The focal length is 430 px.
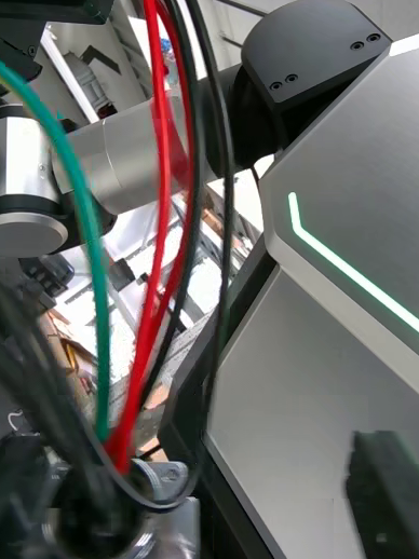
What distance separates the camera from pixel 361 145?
0.679ft

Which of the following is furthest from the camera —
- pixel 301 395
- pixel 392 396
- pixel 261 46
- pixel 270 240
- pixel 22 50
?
pixel 261 46

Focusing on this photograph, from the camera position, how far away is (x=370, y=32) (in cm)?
29.2

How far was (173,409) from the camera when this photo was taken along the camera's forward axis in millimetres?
249

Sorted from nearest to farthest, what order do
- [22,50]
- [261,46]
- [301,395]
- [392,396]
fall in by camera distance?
1. [22,50]
2. [392,396]
3. [301,395]
4. [261,46]

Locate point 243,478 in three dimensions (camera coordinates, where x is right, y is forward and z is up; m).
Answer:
(0.016, 0.200, -0.092)

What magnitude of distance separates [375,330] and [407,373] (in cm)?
2.1

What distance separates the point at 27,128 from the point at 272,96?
0.203 m

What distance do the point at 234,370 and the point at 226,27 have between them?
4.742m

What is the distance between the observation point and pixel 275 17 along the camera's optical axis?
32.1 centimetres

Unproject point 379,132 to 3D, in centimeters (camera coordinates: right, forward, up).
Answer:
(8.3, 20.3, 7.2)

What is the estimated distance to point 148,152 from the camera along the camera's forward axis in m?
0.332

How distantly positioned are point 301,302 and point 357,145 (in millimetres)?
84

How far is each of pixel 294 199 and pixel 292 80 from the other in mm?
136

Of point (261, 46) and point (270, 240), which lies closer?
point (270, 240)

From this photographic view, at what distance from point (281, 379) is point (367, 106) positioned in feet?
0.477

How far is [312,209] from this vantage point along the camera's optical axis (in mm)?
212

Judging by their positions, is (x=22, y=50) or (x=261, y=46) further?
(x=261, y=46)

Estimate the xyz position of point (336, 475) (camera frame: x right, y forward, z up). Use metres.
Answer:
(0.051, 0.174, -0.079)

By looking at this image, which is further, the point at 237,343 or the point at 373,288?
the point at 237,343

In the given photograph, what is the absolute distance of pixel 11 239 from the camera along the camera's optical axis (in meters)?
0.360

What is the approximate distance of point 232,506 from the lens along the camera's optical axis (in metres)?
0.204

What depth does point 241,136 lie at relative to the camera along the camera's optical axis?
363 mm
